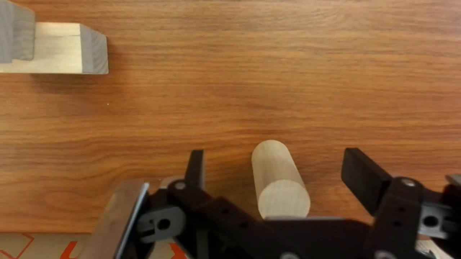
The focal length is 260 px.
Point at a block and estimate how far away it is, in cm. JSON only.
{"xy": [71, 46], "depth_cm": 16.0}
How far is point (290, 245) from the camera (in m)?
0.073
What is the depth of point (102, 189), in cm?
22.5
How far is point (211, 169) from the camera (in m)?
0.223
